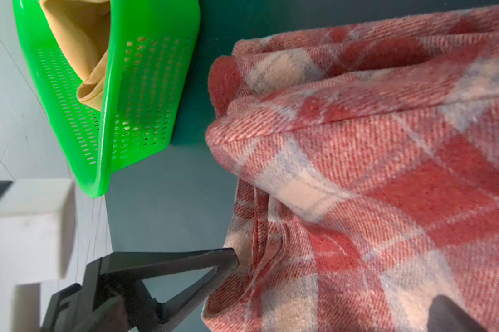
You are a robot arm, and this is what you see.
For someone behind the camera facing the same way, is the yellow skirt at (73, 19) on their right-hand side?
no
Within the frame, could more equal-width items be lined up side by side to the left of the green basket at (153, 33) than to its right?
no
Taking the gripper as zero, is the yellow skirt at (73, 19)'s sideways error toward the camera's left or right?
left
